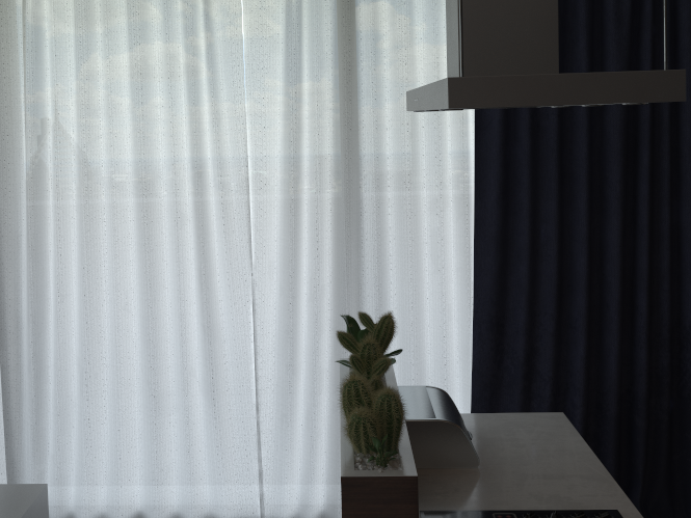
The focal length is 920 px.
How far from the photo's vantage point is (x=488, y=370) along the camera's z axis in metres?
3.89

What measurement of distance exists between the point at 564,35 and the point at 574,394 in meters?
1.47

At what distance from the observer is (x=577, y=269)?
3825 mm

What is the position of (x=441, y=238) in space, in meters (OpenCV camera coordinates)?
(0.39, -0.09, 3.85)

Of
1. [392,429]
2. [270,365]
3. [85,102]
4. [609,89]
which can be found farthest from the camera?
[270,365]

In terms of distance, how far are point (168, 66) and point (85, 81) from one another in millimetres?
353

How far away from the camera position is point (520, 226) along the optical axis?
3803 mm

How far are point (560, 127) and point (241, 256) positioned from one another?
55.6 inches

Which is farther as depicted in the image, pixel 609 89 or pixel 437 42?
pixel 437 42

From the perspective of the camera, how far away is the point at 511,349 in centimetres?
390

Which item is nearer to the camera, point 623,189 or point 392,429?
point 392,429

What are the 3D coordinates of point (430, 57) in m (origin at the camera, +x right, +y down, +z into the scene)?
(0.35, -0.83, 3.75)

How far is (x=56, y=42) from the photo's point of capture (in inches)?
146

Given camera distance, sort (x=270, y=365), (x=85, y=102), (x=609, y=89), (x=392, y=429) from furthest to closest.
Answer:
(x=270, y=365), (x=85, y=102), (x=392, y=429), (x=609, y=89)

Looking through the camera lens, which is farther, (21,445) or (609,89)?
(21,445)

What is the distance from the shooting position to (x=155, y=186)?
3829 millimetres

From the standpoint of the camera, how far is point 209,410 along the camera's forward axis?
395cm

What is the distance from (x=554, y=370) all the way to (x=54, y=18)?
253cm

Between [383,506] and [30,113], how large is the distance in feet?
7.78

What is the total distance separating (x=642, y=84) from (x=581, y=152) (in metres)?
2.01

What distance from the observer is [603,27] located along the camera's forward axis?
12.2 feet

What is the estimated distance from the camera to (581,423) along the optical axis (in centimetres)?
388

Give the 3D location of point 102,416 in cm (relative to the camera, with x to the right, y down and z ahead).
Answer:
(-105, 68, 399)
